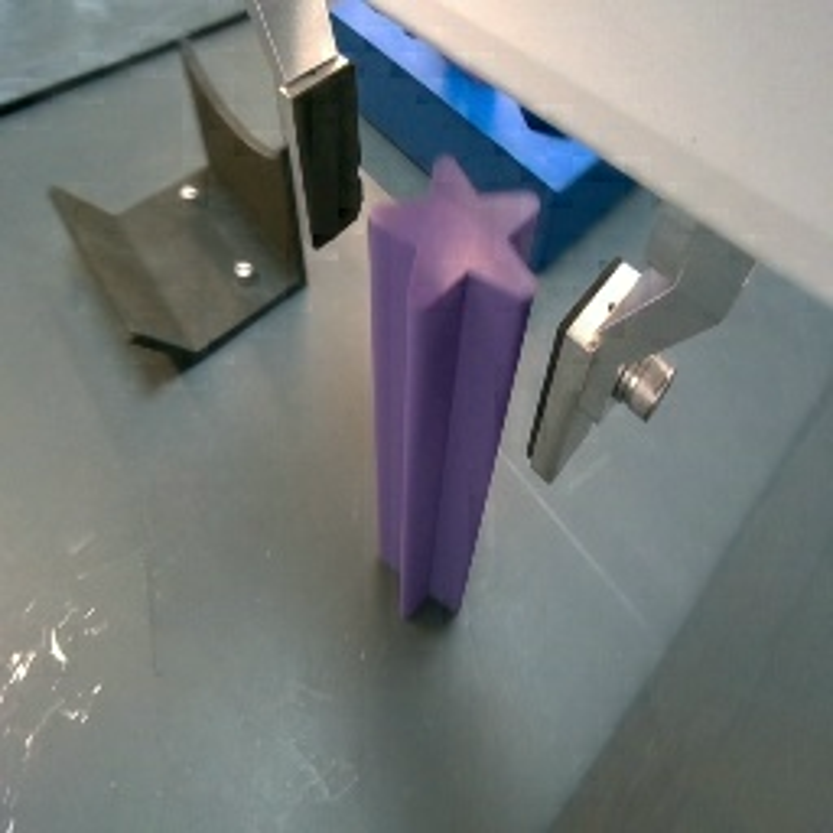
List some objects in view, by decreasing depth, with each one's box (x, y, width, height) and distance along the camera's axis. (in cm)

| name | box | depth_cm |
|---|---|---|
| blue plastic block | [332, 0, 299, 270] | 35.6 |
| black metal bracket | [52, 46, 254, 315] | 32.9 |
| purple star-shaped prism | [371, 159, 169, 456] | 11.6 |

